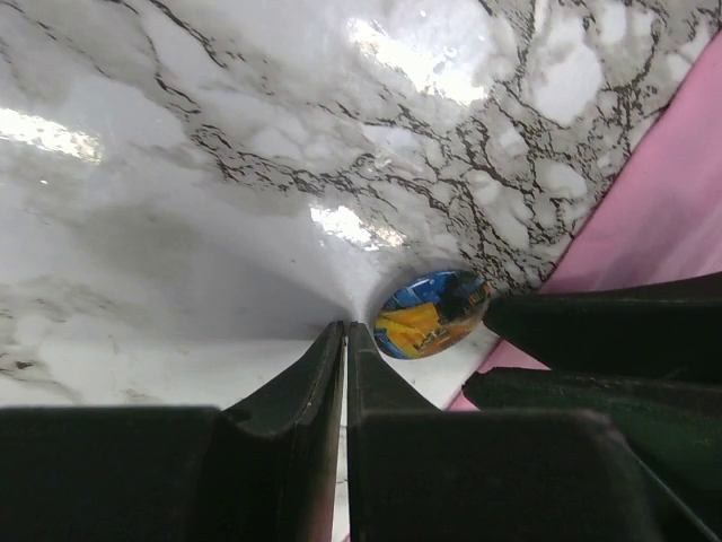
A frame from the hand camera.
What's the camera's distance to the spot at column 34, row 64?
8.8 cm.
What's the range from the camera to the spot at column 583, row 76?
12.8 cm.
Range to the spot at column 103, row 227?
10.9 cm.
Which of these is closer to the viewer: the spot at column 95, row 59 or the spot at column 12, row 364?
The spot at column 95, row 59.
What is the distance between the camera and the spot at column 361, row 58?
10.6 cm.
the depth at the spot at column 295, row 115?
10.9 cm.
